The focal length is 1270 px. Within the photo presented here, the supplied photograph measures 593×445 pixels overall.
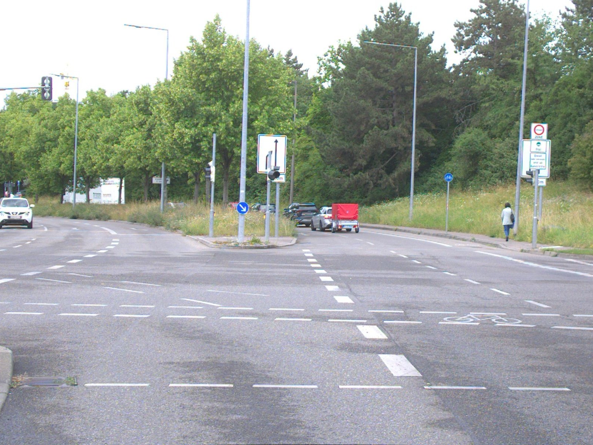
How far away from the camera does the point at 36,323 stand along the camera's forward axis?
50.1 ft

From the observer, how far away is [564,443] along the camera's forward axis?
8152 mm

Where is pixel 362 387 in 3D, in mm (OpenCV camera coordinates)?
(542, 1346, 10439)

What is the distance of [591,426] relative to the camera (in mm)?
8700

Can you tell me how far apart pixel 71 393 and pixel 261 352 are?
316cm

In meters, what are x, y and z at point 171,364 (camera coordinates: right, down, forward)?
(-1.14, 1.28, 11.60)

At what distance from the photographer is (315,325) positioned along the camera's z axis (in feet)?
51.5

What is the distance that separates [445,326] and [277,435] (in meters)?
7.58

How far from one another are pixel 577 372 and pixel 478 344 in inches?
79.3

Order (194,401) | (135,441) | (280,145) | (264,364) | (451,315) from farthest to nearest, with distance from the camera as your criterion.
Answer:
(280,145), (451,315), (264,364), (194,401), (135,441)

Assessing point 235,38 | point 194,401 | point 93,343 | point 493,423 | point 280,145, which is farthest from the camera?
point 235,38

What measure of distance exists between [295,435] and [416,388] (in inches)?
94.3

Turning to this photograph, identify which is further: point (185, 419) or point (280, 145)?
point (280, 145)

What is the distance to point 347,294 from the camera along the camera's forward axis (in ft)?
69.7

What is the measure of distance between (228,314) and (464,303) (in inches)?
176

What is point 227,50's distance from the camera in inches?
2446

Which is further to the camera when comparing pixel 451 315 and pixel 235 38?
pixel 235 38

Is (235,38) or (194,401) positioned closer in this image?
(194,401)

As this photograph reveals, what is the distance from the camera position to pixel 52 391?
394 inches

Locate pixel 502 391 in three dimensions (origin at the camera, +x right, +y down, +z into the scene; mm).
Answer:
(1652, 1348, 10221)

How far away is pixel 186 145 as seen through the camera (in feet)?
201

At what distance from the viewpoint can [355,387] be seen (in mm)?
10375

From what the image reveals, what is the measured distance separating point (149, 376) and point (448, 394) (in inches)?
101
